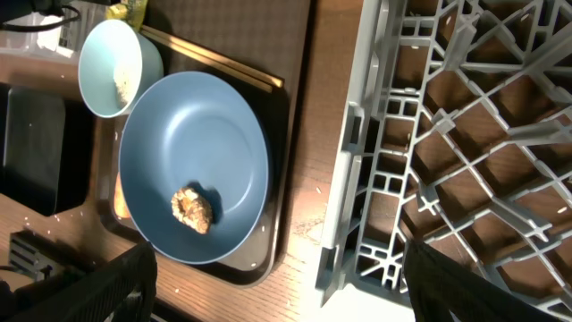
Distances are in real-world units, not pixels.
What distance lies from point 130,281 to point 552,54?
0.244 metres

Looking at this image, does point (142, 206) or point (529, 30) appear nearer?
point (529, 30)

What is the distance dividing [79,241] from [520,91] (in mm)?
607

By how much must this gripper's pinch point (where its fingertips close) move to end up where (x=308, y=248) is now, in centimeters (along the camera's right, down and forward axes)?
(2.7, 5.9, 21.1)

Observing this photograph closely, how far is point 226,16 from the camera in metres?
0.335

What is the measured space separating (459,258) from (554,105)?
139 mm

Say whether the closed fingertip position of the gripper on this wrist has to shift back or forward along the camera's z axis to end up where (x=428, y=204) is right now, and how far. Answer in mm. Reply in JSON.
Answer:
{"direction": "forward", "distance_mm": 85}

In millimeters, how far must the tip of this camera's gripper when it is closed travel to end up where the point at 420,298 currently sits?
43

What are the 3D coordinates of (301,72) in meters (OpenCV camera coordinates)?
(0.019, -0.090, 0.303)

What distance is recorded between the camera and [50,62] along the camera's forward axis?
1.603ft

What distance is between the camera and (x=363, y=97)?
185 mm

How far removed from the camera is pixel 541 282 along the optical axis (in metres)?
0.224

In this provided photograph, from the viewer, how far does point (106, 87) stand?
402mm

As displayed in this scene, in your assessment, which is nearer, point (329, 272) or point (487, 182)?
point (329, 272)

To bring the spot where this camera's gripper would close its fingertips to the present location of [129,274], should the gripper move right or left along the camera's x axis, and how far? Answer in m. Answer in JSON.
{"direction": "left", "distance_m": 0.042}

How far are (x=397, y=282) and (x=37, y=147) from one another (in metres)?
0.601

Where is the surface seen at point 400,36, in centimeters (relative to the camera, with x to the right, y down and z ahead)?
(10.0, -10.5, 24.6)

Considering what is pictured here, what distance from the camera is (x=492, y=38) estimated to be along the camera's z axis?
22.8 cm

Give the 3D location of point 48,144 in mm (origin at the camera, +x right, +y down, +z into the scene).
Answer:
(-401, -25, 491)

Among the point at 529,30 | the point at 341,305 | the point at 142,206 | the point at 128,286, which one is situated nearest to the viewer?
the point at 128,286

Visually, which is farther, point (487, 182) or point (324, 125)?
point (324, 125)

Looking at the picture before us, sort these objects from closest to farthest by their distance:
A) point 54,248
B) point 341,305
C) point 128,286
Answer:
1. point 128,286
2. point 341,305
3. point 54,248

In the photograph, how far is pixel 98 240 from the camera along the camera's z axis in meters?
0.450

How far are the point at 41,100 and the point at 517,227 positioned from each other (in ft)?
2.168

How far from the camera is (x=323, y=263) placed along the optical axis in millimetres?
205

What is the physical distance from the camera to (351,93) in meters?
0.183

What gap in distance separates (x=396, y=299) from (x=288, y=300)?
0.396 feet
